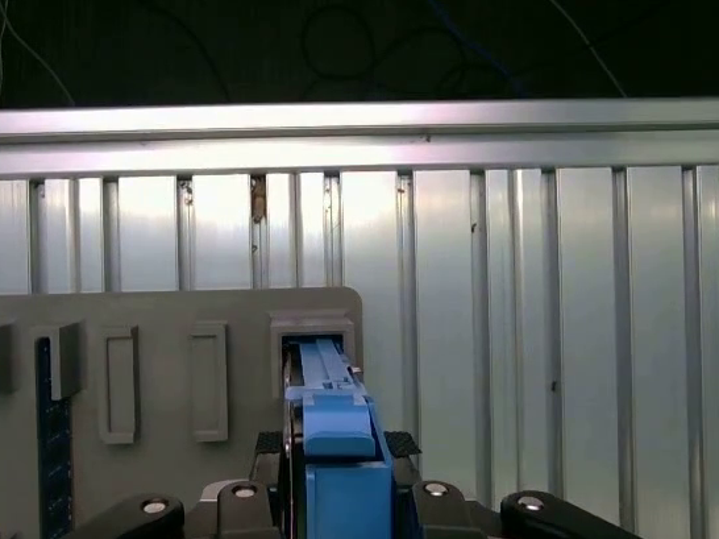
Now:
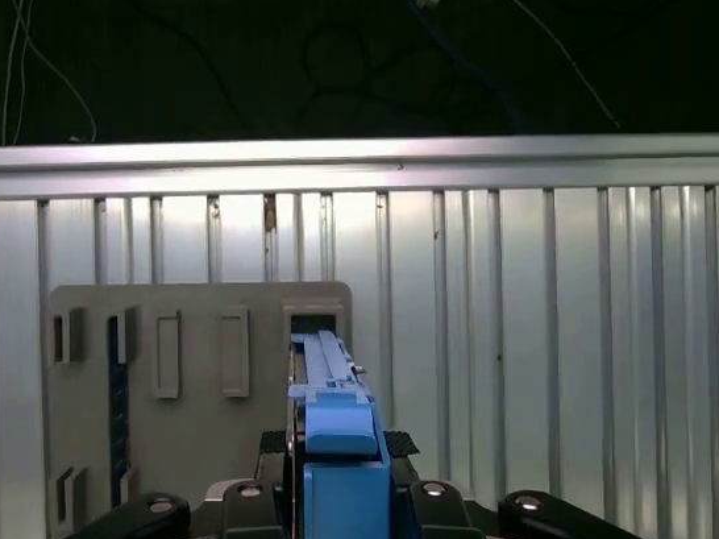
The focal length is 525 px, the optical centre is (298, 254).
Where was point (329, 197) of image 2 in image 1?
[336, 177]
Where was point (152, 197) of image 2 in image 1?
[105, 178]
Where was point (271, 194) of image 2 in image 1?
[261, 174]
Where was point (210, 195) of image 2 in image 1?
[180, 176]
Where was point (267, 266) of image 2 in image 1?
[256, 269]
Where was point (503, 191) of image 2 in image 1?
[561, 171]
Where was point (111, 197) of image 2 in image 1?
[51, 178]
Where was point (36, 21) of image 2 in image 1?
[14, 3]
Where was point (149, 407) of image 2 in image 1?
[98, 456]
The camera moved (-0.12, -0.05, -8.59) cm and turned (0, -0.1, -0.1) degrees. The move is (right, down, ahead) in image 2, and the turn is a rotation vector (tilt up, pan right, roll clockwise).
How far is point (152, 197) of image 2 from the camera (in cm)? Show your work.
Match in image 1: (105, 178)
Lens distortion: small
Without the rotation = (105, 178) rotated by (0, 0.1, 0.1) degrees = (106, 178)
Parallax in x = 106 − 152 = -46 px
Pixels from centre = 106 − 298 = -192 px
Depth = (focal length × move right − pixels from centre × move ahead) ÷ parallax = (525 × (-0.12) − (-192) × (-8.59)) ÷ (-46) = (-63 − 1649.28) ÷ (-46) = -1712.28 ÷ (-46) = 37.2 cm
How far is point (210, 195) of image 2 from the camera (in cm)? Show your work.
Match in image 1: (180, 176)
Lens distortion: small
Without the rotation = (180, 176) rotated by (0, 0.1, 0.1) degrees = (181, 176)
Parallax in x = 181 − 210 = -29 px
Pixels from centre = 181 − 298 = -117 px
Depth = (focal length × move right − pixels from centre × move ahead) ÷ parallax = (525 × (-0.12) − (-117) × (-8.59)) ÷ (-29) = (-63 − 1005.03) ÷ (-29) = -1068.03 ÷ (-29) = 36.8 cm
